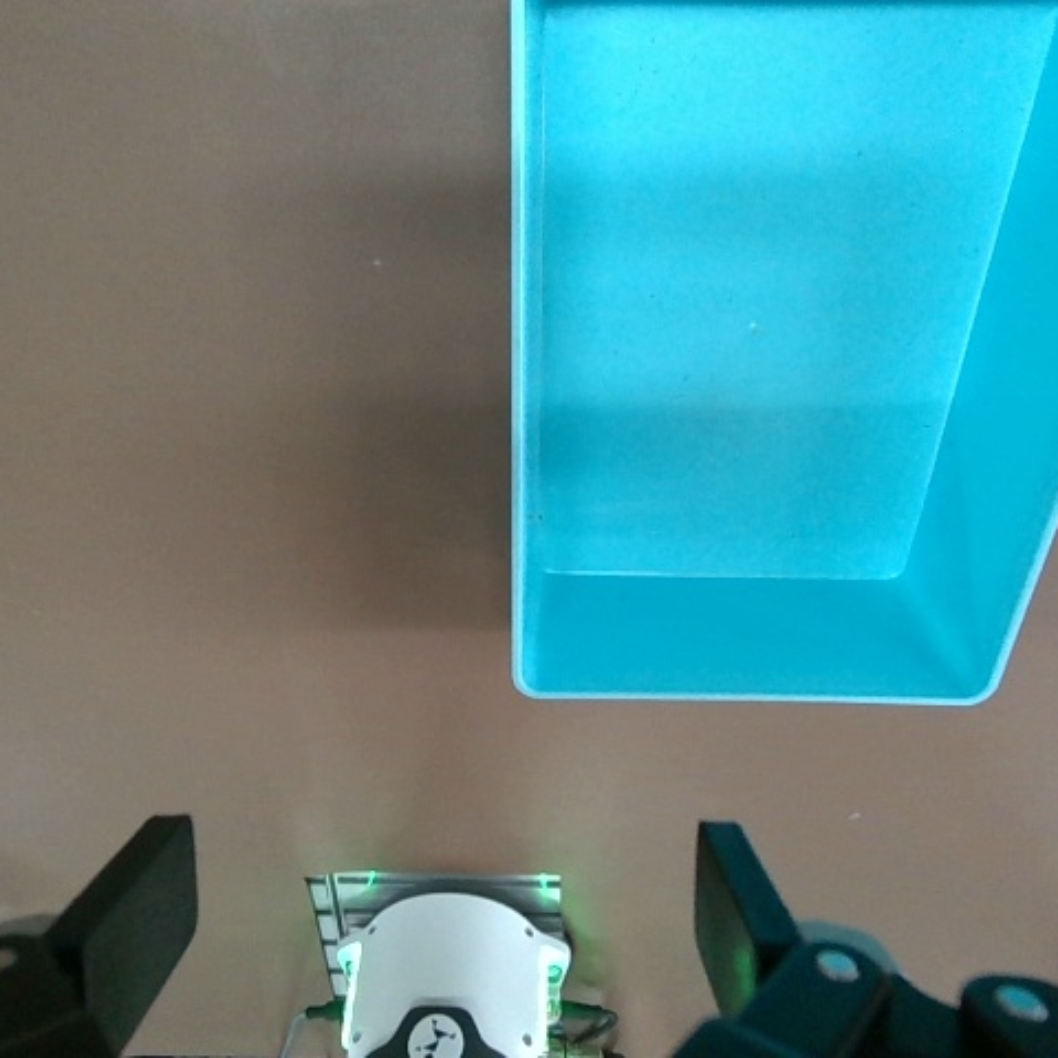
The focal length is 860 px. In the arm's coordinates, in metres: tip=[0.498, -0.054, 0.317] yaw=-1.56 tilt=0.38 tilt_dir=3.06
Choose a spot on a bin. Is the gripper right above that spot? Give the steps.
Bin: pixel (748, 355)
Spot straight below the gripper: (502, 356)
Gap right in the image ≈ 0.126 m
Gap up in the image ≈ 0.000 m
Image right, in the arm's axes = (cos(yaw), sin(yaw)) = (cos(-1.56), sin(-1.56)) = (0.011, -1.000)
Image up, in the arm's axes = (-sin(yaw), cos(yaw)) = (1.000, 0.011)
Move = gap right * image right + gap up * image up = 0.126 * (0.011, -1.000) + 0.000 * (1.000, 0.011) = (0.001, -0.126) m
New position = tip + move = (0.498, -0.054) + (0.001, -0.126) = (0.499, -0.180) m
Distance to move = sqrt(0.001^2 + (-0.126)^2) = 0.126 m
Lined up (within 0.02 m)? 0.126 >= 0.02, so no
